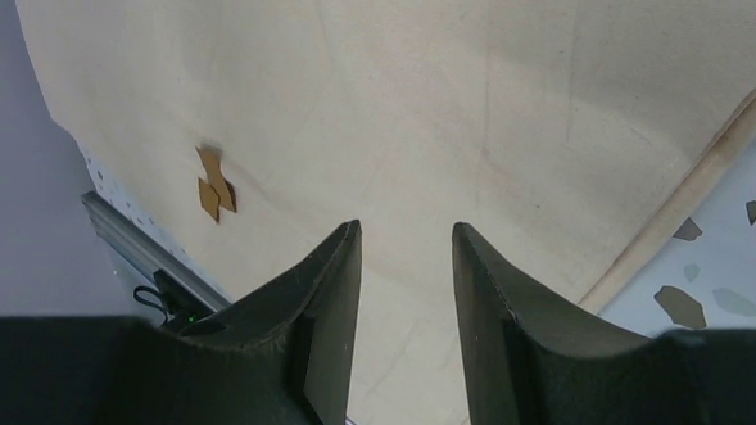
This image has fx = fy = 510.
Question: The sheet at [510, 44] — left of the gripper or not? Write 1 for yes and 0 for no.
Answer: 0

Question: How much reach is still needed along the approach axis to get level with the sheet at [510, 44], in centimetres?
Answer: Approx. 7.5cm

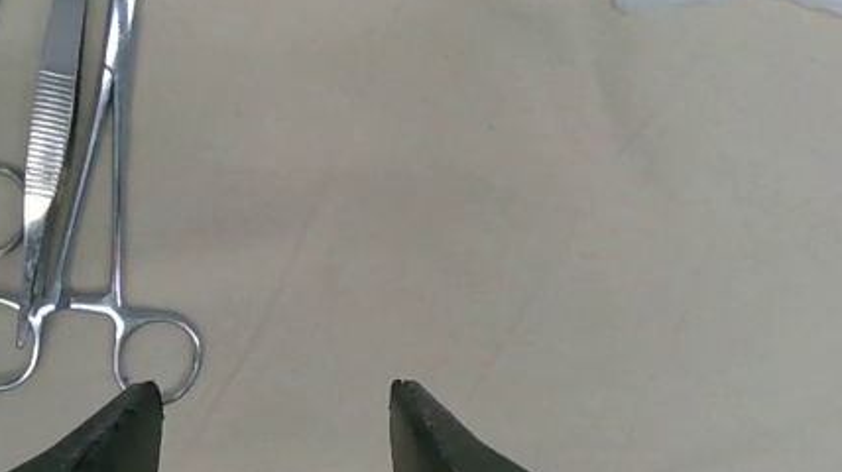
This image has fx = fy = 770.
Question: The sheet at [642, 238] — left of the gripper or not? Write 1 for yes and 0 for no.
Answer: 0

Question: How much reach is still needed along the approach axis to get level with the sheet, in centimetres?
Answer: Approx. 9.6cm

